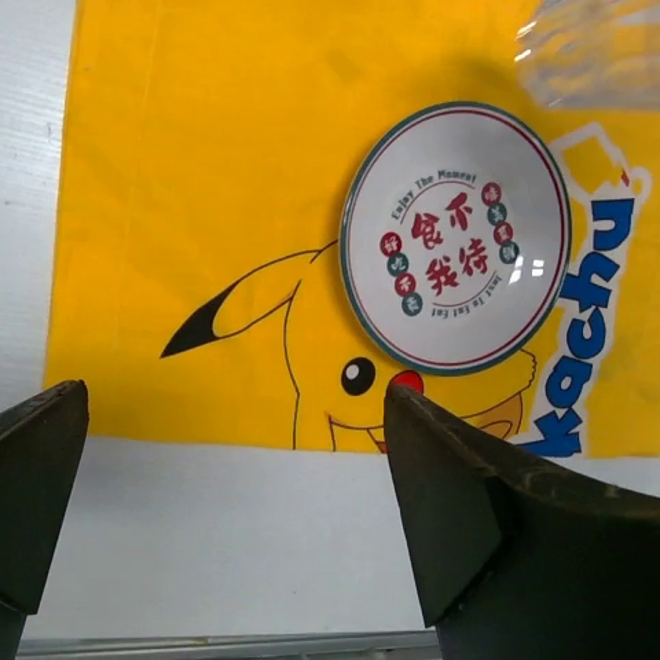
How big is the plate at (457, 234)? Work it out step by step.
Physical span ≈ 19.8 cm
Edge pixels: (455, 103), (455, 373)
Apparent span = 373 - 103 = 270 px
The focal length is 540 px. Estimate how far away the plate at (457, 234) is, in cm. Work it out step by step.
Distance from the camera = focal length × physical span / apparent span = 540 × 19.8 / 270 = 39.6 cm
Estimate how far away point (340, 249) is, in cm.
37.3
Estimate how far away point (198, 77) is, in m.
0.35
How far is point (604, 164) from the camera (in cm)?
44.6
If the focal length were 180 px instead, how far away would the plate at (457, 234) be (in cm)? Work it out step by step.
Distance from the camera = focal length × physical span / apparent span = 180 × 19.8 / 270 = 13.2 cm
